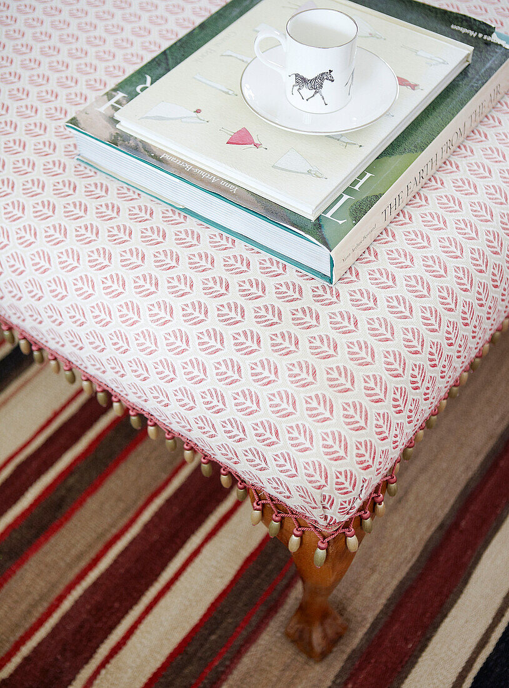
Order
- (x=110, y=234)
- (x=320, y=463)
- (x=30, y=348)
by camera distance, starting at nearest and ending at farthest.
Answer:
1. (x=320, y=463)
2. (x=110, y=234)
3. (x=30, y=348)

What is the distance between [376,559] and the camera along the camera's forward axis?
2.43 ft

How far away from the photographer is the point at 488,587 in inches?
28.1

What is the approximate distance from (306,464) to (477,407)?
0.52m

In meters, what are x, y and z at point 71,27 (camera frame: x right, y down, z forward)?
(-0.20, -0.35, 0.69)

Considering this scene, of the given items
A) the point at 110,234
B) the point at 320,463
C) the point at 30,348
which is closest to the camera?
the point at 320,463

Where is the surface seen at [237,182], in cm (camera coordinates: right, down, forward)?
(-1, -13, 50)

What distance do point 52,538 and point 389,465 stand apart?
48cm

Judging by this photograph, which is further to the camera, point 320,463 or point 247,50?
point 247,50

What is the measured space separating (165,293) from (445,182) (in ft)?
0.86

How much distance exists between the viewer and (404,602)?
71 centimetres

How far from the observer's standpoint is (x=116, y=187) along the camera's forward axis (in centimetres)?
55

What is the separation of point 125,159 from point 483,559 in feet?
1.95

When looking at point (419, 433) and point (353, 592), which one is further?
point (353, 592)

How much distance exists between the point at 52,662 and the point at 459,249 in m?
0.60

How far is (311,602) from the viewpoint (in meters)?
0.61

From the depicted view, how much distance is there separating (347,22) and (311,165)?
0.13 meters

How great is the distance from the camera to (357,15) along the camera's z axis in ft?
2.05

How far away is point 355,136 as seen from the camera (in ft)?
1.72

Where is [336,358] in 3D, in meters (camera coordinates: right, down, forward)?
(0.06, 0.01, 0.45)

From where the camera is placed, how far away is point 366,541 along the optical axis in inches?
29.6

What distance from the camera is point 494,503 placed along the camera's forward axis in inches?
30.7

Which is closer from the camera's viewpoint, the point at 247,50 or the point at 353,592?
the point at 247,50
